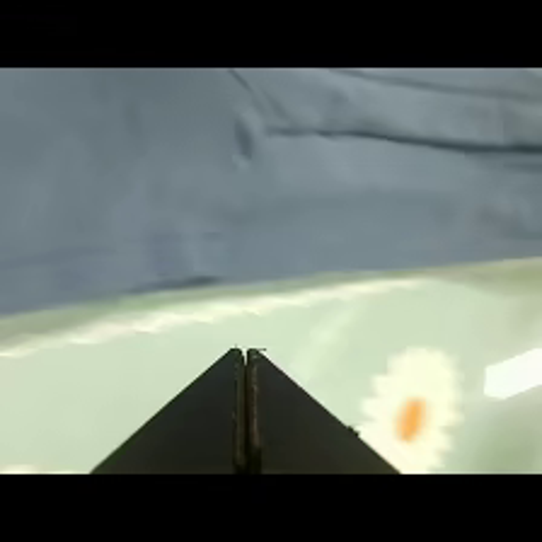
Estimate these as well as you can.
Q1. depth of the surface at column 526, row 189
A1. Looks like 20.5 inches.

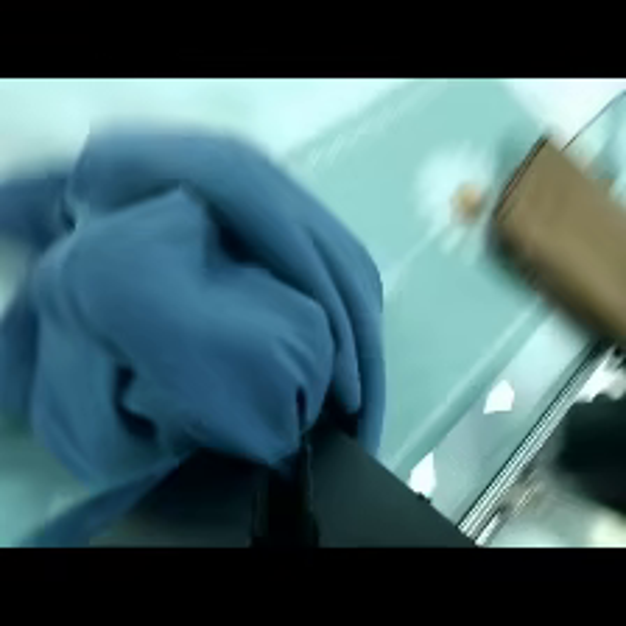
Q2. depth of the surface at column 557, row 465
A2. Looks like 21.0 inches.

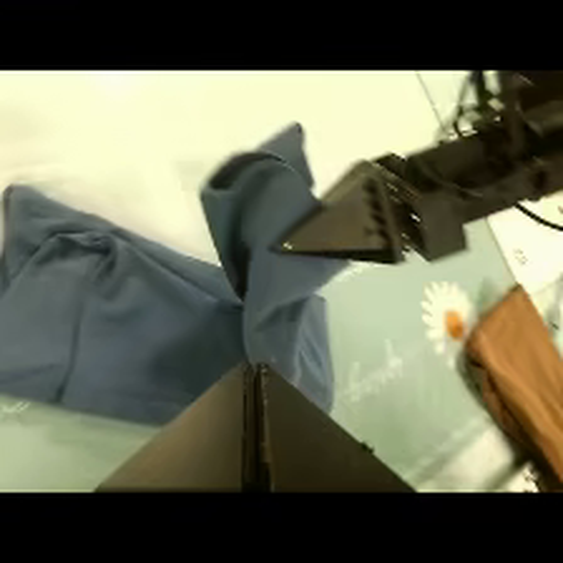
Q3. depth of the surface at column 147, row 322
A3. Looks like 21.0 inches.

